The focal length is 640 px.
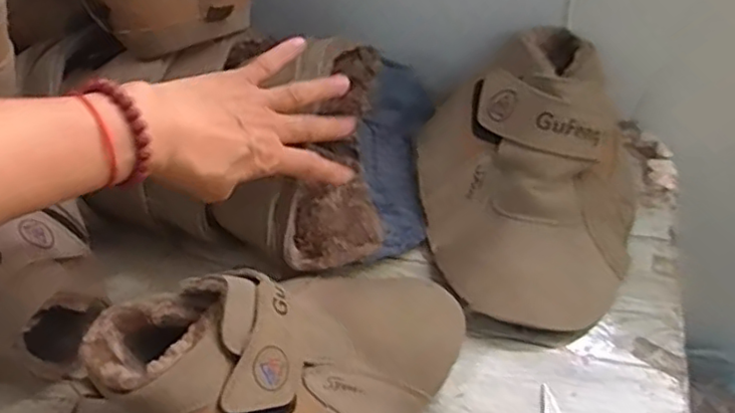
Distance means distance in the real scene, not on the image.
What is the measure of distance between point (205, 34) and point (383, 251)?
227 mm

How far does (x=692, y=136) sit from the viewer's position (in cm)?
88.6

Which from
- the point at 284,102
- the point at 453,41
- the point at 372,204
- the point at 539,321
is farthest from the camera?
the point at 453,41

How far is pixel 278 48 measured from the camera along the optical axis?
18.08 inches

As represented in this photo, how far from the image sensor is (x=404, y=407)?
0.434 m

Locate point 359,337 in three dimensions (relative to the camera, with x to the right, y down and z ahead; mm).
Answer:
(-7, 91, 447)

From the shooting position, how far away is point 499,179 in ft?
1.783

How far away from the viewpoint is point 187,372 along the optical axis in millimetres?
333

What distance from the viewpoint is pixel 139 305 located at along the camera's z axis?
36.8 centimetres

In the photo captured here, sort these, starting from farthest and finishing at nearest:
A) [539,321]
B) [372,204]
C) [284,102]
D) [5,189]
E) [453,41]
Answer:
[453,41] → [372,204] → [539,321] → [284,102] → [5,189]

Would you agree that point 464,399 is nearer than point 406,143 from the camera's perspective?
Yes

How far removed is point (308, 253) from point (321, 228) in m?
0.023

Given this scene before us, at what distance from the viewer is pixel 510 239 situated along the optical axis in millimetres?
529

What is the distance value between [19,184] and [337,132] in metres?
0.251

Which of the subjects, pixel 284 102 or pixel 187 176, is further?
pixel 284 102

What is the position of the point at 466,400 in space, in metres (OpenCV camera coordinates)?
(0.069, 0.141, 0.479)

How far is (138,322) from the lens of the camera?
0.373 meters

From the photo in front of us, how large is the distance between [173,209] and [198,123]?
0.429 ft

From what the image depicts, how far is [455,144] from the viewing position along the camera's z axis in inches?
22.24

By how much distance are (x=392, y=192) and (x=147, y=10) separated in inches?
9.91

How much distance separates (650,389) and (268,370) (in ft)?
0.955

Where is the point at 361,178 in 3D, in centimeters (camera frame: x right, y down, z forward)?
(-0.8, -2.4, 56.6)

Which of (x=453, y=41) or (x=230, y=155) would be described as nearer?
(x=230, y=155)
